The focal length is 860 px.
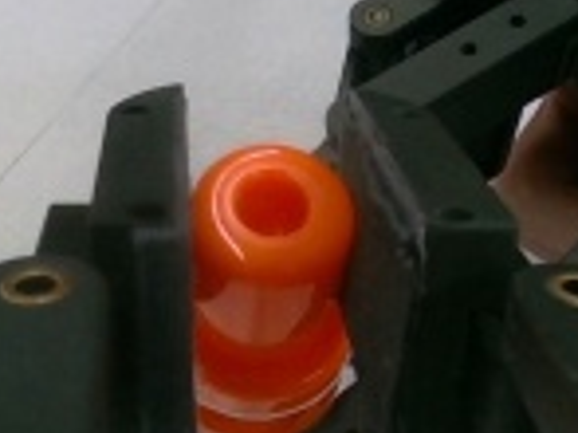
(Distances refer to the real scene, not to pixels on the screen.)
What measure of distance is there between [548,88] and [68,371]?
0.403 feet

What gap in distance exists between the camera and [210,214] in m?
0.099

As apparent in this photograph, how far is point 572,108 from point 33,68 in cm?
17.2

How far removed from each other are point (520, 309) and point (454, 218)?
12 mm

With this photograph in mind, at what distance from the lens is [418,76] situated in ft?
0.486

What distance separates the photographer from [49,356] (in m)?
0.065

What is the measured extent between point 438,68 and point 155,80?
0.160m

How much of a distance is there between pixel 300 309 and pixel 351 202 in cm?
1.4

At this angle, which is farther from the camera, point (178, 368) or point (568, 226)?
point (568, 226)

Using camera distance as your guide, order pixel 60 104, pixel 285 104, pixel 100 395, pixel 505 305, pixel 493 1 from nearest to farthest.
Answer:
pixel 100 395
pixel 505 305
pixel 493 1
pixel 60 104
pixel 285 104

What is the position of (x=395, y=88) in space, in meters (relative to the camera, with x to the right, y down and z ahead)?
(0.017, -0.022, 0.147)

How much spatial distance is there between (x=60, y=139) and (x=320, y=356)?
6.97 inches

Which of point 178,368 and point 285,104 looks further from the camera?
point 285,104

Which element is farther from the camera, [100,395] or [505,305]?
[505,305]

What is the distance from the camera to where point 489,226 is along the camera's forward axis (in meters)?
0.082

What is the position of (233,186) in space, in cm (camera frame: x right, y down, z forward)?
(-0.7, -0.3, 10.0)

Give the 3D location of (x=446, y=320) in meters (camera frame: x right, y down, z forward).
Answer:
(0.015, 0.010, 0.085)

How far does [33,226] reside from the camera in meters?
0.234

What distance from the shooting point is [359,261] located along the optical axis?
0.328ft

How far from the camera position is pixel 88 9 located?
30.9 centimetres

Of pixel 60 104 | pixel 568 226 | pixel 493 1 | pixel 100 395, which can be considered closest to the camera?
pixel 100 395

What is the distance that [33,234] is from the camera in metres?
0.232

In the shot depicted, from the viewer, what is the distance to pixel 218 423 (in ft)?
0.360
